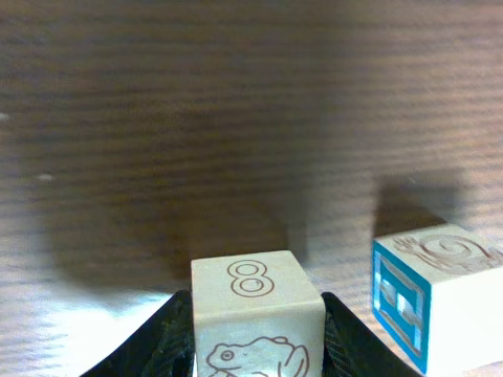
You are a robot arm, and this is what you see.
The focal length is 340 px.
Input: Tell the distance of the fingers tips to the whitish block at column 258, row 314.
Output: 19 mm from the fingertips.
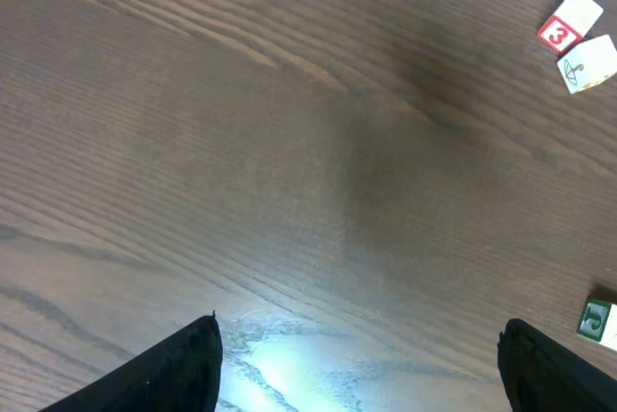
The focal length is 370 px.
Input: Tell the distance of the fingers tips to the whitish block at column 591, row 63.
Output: 300 mm from the fingertips.
